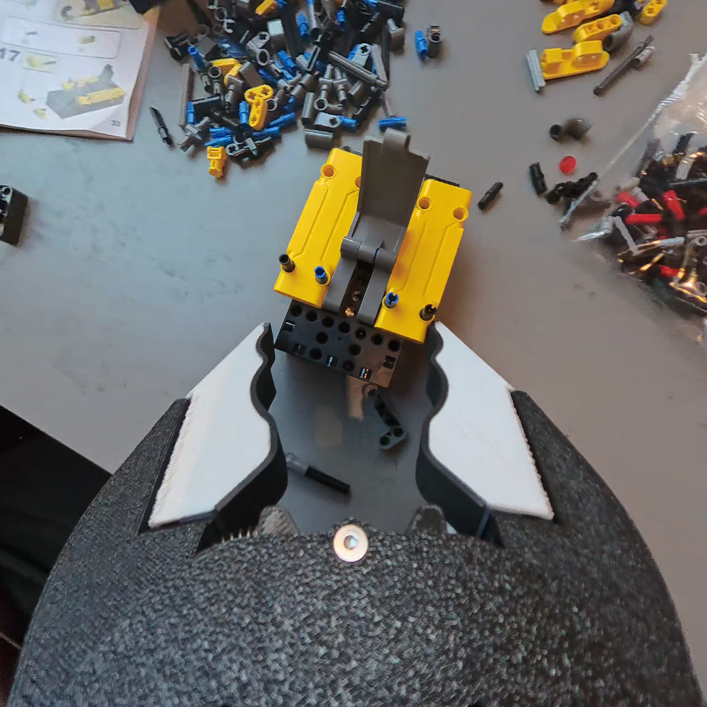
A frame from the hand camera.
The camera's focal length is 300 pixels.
### What's the camera depth reading for pixel (x=11, y=552)? Answer in a sentence.
Pixel (x=11, y=552) appears at a camera distance of 23.4 centimeters.

### Could you tell me how far apart pixel (x=482, y=680) and pixel (x=11, y=552) really are? Answer in a sentence.
Between pixel (x=482, y=680) and pixel (x=11, y=552), the distance is 36.5 centimeters.

### quick q: pixel (x=482, y=680) under 7 centimeters from the cam? Answer yes or no.
yes

### Range to pixel (x=560, y=560)? Answer in a sentence.
The distance between the camera and pixel (x=560, y=560) comes out to 5.3 centimeters.

### Give me the depth of pixel (x=589, y=315). Answer in a sentence.
In this image, the depth of pixel (x=589, y=315) is roughly 15.9 centimeters.

### Give me the range from the camera to pixel (x=351, y=156). Answer in a sentence.
Relative to the camera, pixel (x=351, y=156) sits at a depth of 13.5 centimeters.

### Which is nearer to us in this shot, pixel (x=32, y=24) or pixel (x=397, y=344)? Answer in a sentence.
For pixel (x=32, y=24) versus pixel (x=397, y=344), closer to the camera is pixel (x=397, y=344).

### In the actual world, pixel (x=351, y=156) is how far from pixel (x=560, y=560)? Answer in a sentence.
Pixel (x=351, y=156) and pixel (x=560, y=560) are 15.5 centimeters apart.

